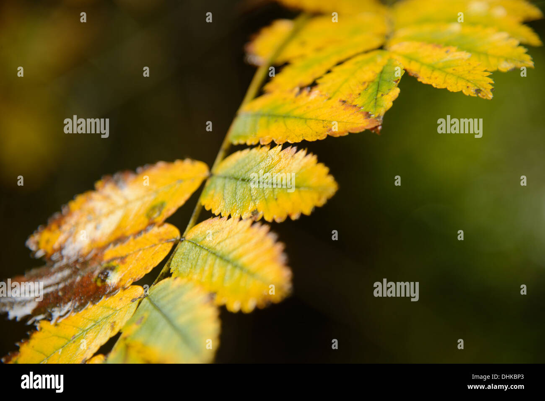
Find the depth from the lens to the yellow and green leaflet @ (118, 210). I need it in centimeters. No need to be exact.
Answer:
7 cm
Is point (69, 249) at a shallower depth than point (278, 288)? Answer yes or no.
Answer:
no
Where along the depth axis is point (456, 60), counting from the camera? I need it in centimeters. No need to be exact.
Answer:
6 cm
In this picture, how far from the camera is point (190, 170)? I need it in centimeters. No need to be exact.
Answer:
7 cm
